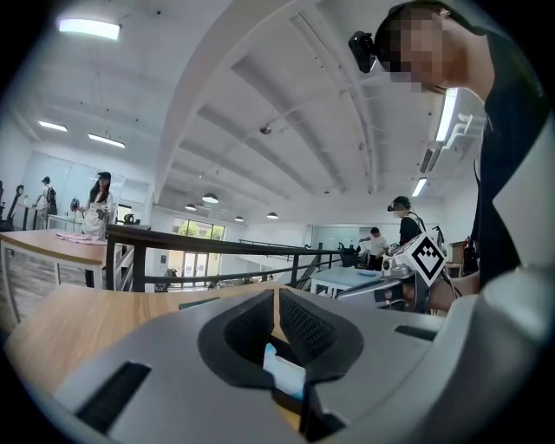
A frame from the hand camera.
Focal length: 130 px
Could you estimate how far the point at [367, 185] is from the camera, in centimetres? 436.9 cm
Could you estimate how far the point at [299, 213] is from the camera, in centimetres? 672.5 cm
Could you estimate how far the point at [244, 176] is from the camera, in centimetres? 512.7 cm
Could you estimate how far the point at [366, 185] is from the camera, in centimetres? 468.4 cm
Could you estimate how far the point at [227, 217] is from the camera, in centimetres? 744.3 cm
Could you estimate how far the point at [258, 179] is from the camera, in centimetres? 563.9 cm
